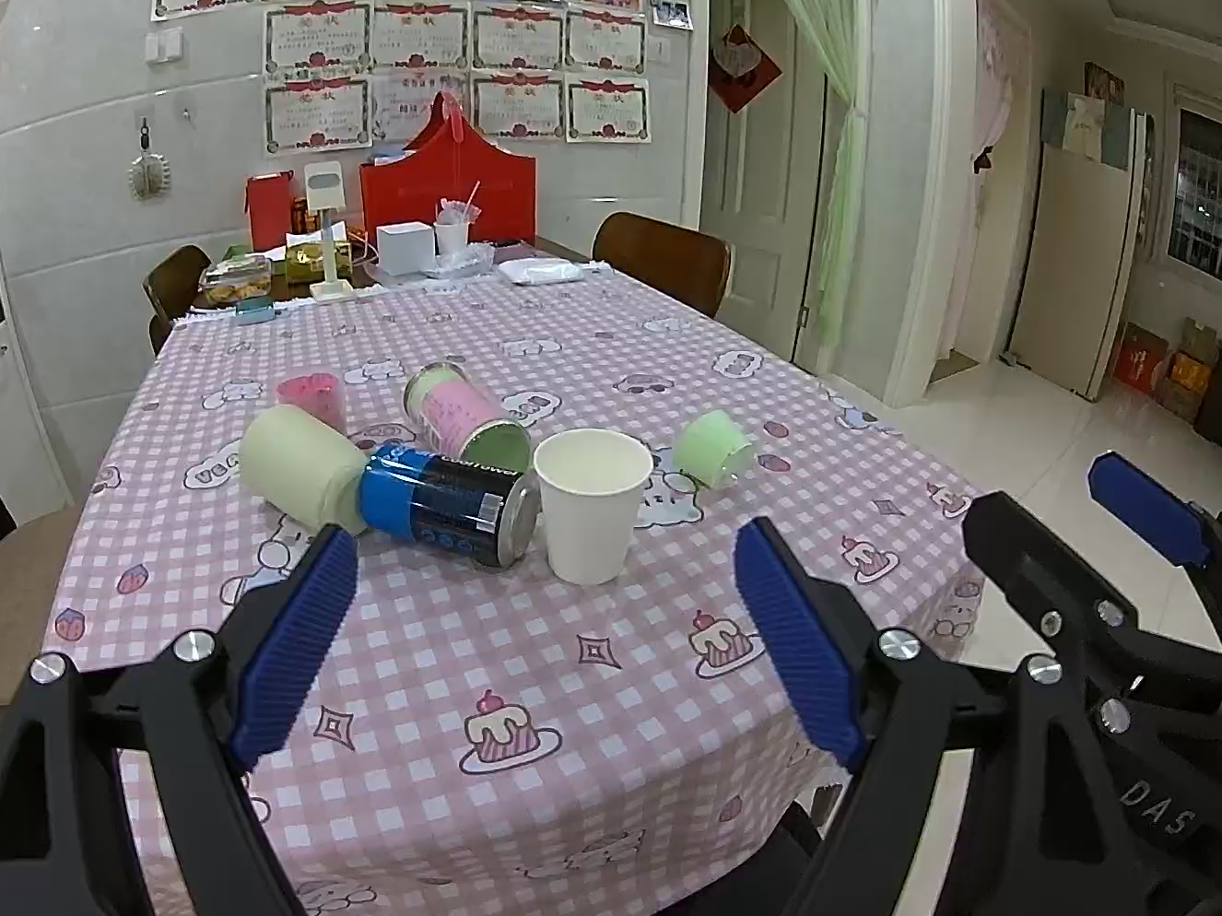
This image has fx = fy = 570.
Edge to edge, how wide is the white paper cup at (592, 475), in centimetres?
Answer:
About 6.1 centimetres.
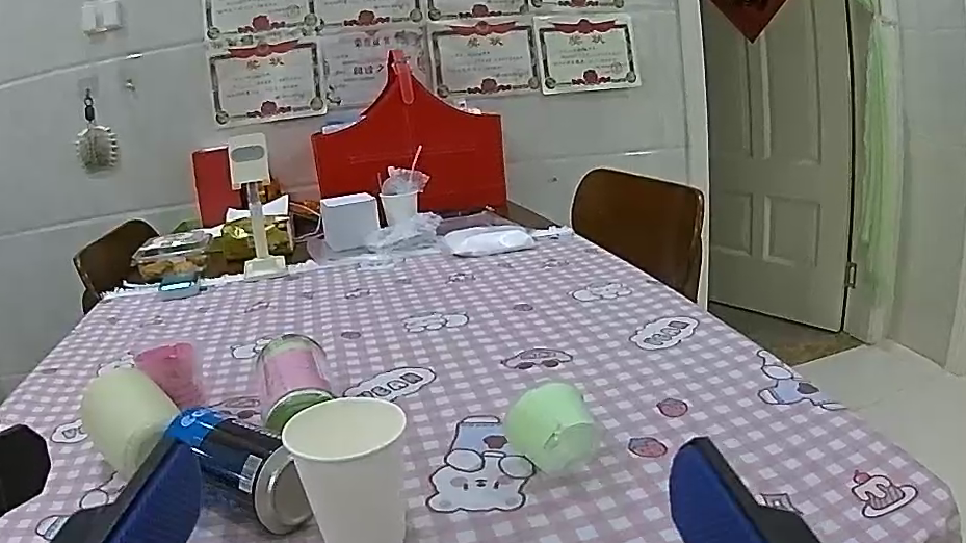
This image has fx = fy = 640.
Edge to edge, how wide is the small light green cup at (548, 425), in centimetres?
Answer:
About 5.8 centimetres.
